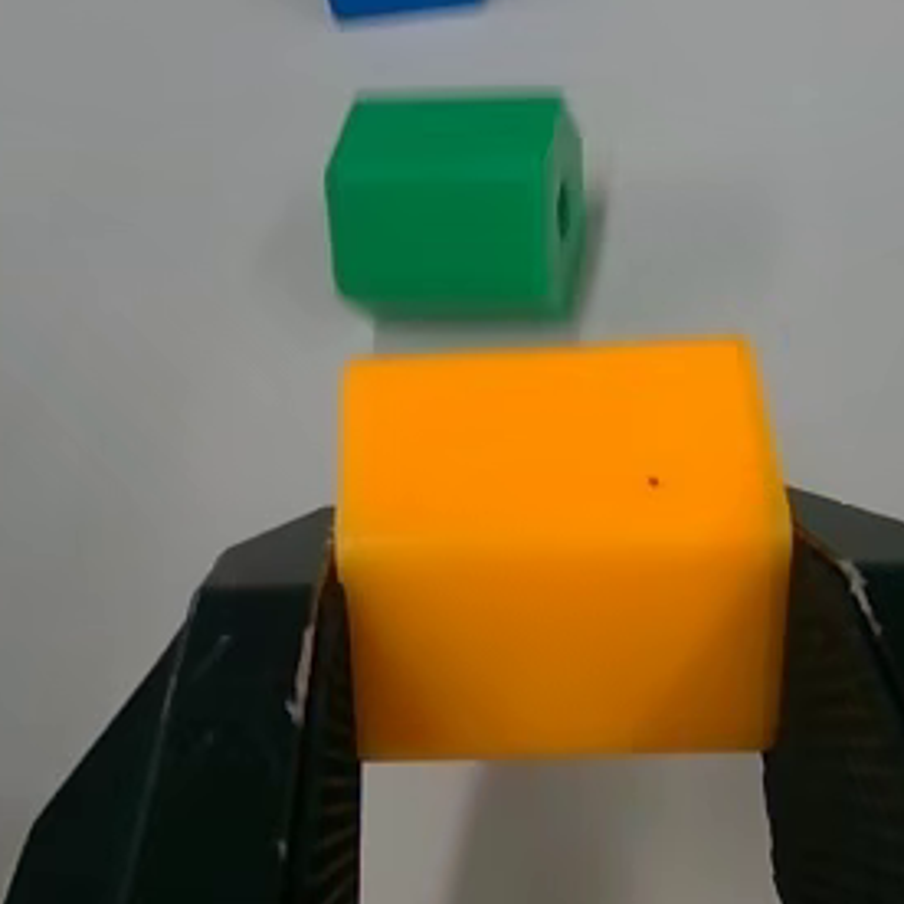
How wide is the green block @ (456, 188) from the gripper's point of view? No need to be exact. 4 cm
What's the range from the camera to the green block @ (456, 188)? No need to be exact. 17 cm
